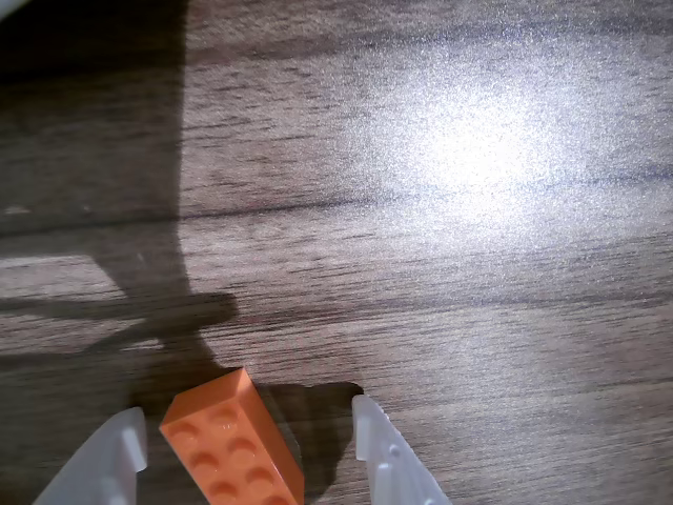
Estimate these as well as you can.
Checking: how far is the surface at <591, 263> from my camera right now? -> 8.7 centimeters
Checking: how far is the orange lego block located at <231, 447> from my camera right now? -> 7.7 centimeters
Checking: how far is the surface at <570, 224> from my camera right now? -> 8.4 centimeters
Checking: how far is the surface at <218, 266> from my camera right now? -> 8.2 centimeters
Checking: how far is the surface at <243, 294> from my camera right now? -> 8.5 centimeters
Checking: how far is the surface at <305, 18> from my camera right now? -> 7.1 centimeters
